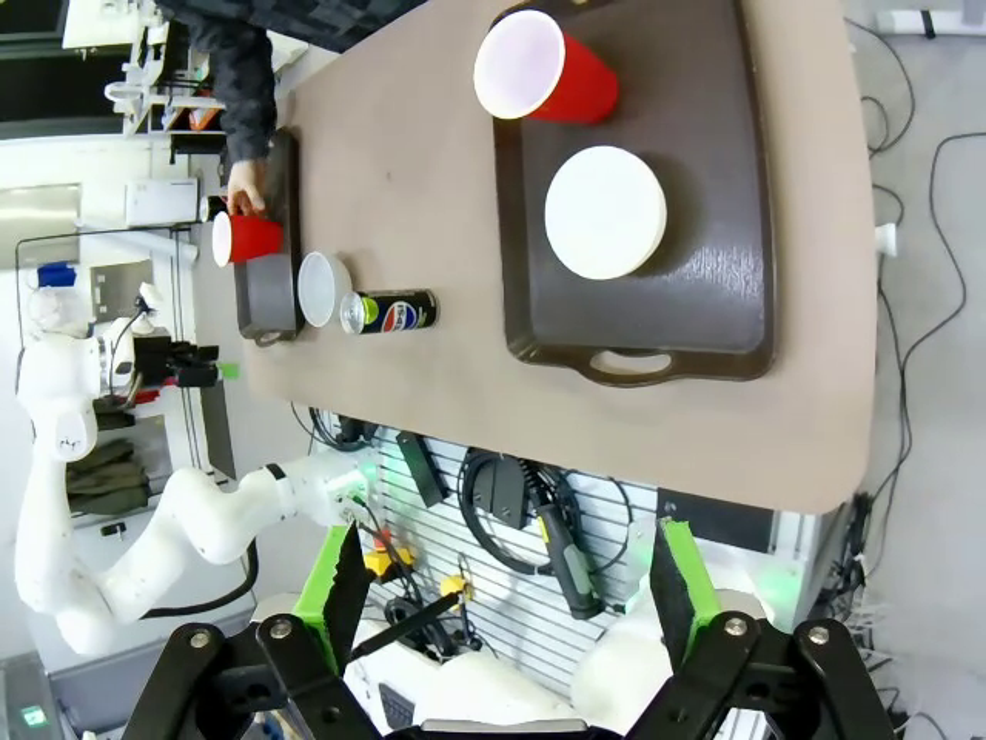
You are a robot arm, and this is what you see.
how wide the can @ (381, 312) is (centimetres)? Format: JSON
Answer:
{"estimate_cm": 4.7}
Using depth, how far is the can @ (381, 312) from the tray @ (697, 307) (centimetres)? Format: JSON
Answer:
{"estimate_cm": 34.9}
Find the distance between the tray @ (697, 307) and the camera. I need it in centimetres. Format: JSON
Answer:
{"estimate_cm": 46.8}
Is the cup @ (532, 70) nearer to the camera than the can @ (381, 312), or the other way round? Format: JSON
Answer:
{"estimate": "cup"}
